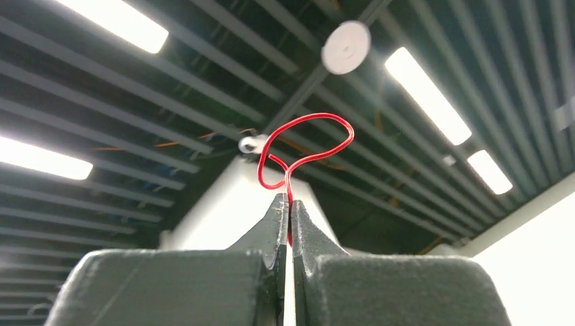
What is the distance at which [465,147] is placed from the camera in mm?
2373

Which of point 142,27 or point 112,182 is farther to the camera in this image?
point 112,182

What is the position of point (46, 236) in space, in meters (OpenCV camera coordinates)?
(-1.381, 0.392, 1.621)

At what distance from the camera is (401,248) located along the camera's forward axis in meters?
3.385

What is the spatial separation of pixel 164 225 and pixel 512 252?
185.7 cm

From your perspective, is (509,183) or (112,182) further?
(509,183)

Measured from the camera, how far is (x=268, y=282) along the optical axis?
47 mm

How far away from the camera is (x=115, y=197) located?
1.680 meters

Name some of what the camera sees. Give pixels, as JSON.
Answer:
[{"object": "thin red cable", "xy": [288, 185]}]

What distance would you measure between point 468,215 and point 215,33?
10.903 ft

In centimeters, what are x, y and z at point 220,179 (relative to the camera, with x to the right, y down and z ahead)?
(-42.3, 8.0, 172.3)

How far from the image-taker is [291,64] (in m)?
1.291

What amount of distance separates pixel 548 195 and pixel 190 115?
391.3 cm

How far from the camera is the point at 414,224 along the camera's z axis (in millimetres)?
3114

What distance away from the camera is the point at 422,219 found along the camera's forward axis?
9.782 feet

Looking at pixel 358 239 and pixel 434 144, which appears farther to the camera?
pixel 358 239

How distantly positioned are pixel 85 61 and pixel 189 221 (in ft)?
3.595

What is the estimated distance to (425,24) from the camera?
1.479m
